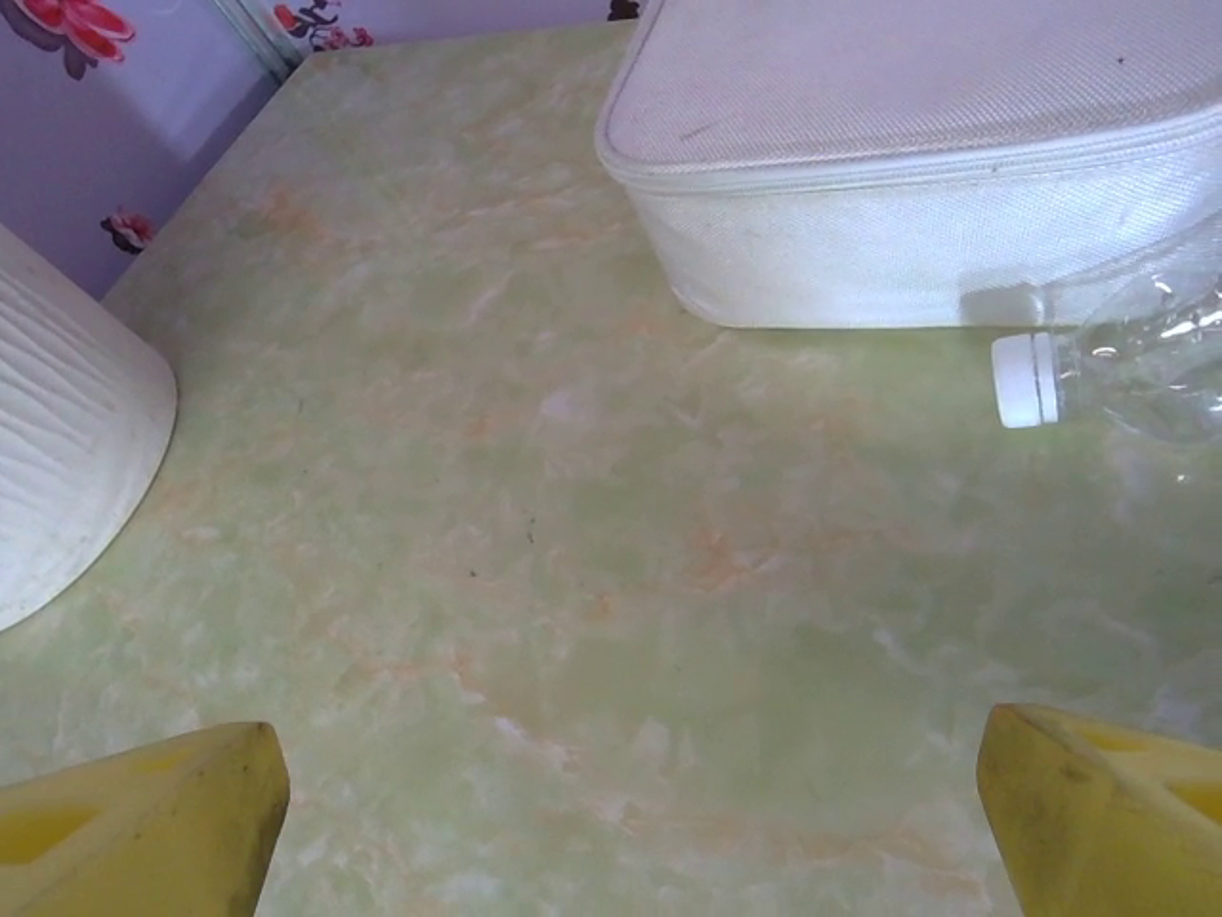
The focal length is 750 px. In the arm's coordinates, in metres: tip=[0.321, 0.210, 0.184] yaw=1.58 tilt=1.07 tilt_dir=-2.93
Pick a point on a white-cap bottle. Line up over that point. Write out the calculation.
White-cap bottle: at (1127, 363)
Spot straight below the gripper: (831, 874)
Gap right in the picture ≈ 0.134 m
Gap up in the picture ≈ 0.154 m
Picture right, in the arm's axes = (cos(yaw), sin(yaw)) = (cos(1.58), sin(1.58)) = (-0.009, 1.000)
Picture up, in the arm's axes = (-sin(yaw), cos(yaw)) = (-1.000, -0.009)
Move = gap right × picture right + gap up × picture up = 0.134 × (-0.009, 1.000) + 0.154 × (-1.000, -0.009) = (-0.155, 0.133) m
Goal = tip + move = (0.321, 0.210) + (-0.155, 0.133) = (0.166, 0.343) m
Distance to move = √((-0.155)² + 0.133²) = 0.204 m
Lined up to begin with (within 0.02 m)? 0.204 ≥ 0.02, so no
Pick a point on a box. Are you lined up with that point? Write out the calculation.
Box: at (917, 172)
Spot straight below the gripper: (831, 874)
Gap right in the picture ≈ 0.074 m
Gap up in the picture ≈ 0.185 m
Picture right, in the arm's axes = (cos(yaw), sin(yaw)) = (cos(1.58), sin(1.58)) = (-0.009, 1.000)
Picture up, in the arm's axes = (-sin(yaw), cos(yaw)) = (-1.000, -0.009)
Move = gap right × picture right + gap up × picture up = 0.074 × (-0.009, 1.000) + 0.185 × (-1.000, -0.009) = (-0.186, 0.072) m
Goal = tip + move = (0.321, 0.210) + (-0.186, 0.072) = (0.135, 0.282) m
Distance to move = √((-0.186)² + 0.072²) = 0.199 m
Lined up (within 0.02 m)? 0.199 ≥ 0.02, so no
